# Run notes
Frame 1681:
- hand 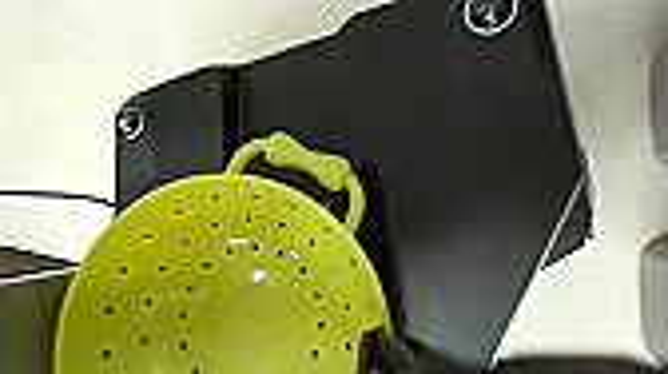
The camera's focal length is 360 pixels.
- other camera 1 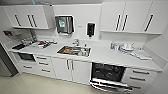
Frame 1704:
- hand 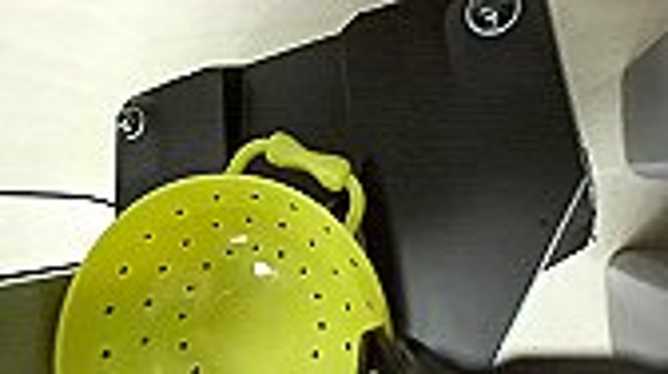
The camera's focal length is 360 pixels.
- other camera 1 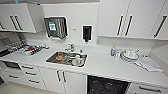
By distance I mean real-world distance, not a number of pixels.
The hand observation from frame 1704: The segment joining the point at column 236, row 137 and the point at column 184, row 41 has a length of 18.4 in.
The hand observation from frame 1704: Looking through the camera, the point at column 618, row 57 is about 22.4 in away.
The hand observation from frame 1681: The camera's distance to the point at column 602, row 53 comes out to 21.9 in.
